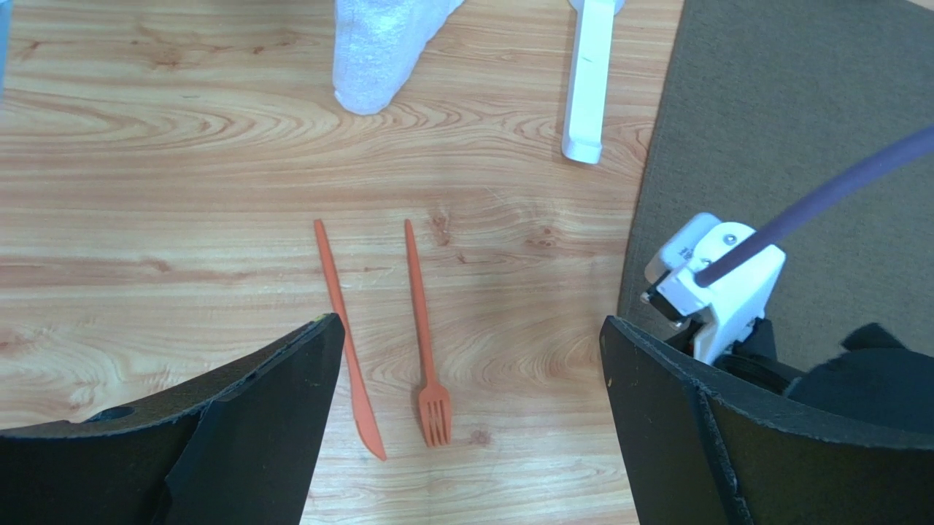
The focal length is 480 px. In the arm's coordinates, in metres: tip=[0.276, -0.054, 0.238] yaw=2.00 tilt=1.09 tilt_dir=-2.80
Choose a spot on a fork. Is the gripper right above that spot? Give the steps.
Fork: at (433, 396)
Where the gripper would land: (424, 351)
Error right in the picture ≈ 0.007 m
Error up in the picture ≈ -0.034 m
Picture right, in the arm's axes = (cos(yaw), sin(yaw)) = (cos(2.00), sin(2.00)) = (-0.416, 0.909)
Picture up, in the arm's axes = (-sin(yaw), cos(yaw)) = (-0.909, -0.416)
Move = error right · picture right + error up · picture up = 0.007 · (-0.416, 0.909) + (-0.034) · (-0.909, -0.416) = (0.028, 0.021) m
Goal = tip + move = (0.276, -0.054) + (0.028, 0.021) = (0.304, -0.033) m
Length of the move = √(0.028² + 0.021²) = 0.035 m
Lined up (within 0.02 m)? 0.035 ≥ 0.02, so no
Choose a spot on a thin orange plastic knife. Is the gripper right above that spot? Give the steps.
Thin orange plastic knife: at (365, 418)
Where the gripper would land: (424, 351)
Error right in the picture ≈ -0.043 m
Error up in the picture ≈ -0.051 m
Picture right, in the arm's axes = (cos(yaw), sin(yaw)) = (cos(2.00), sin(2.00)) = (-0.416, 0.909)
Picture up, in the arm's axes = (-sin(yaw), cos(yaw)) = (-0.909, -0.416)
Move = error right · picture right + error up · picture up = -0.043 · (-0.416, 0.909) + (-0.051) · (-0.909, -0.416) = (0.064, -0.018) m
Goal = tip + move = (0.276, -0.054) + (0.064, -0.018) = (0.340, -0.072) m
Length of the move = √(0.064² + (-0.018)²) = 0.066 m
Lined up (within 0.02 m)? 0.066 ≥ 0.02, so no
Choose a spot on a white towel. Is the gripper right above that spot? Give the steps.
White towel: at (387, 28)
Where the gripper would land: (424, 351)
Error right in the picture ≈ -0.036 m
Error up in the picture ≈ 0.179 m
Picture right, in the arm's axes = (cos(yaw), sin(yaw)) = (cos(2.00), sin(2.00)) = (-0.416, 0.909)
Picture up, in the arm's axes = (-sin(yaw), cos(yaw)) = (-0.909, -0.416)
Move = error right · picture right + error up · picture up = -0.036 · (-0.416, 0.909) + 0.179 · (-0.909, -0.416) = (-0.148, -0.107) m
Goal = tip + move = (0.276, -0.054) + (-0.148, -0.107) = (0.128, -0.161) m
Length of the move = √((-0.148)² + (-0.107)²) = 0.183 m
Lined up (within 0.02 m)? 0.183 ≥ 0.02, so no
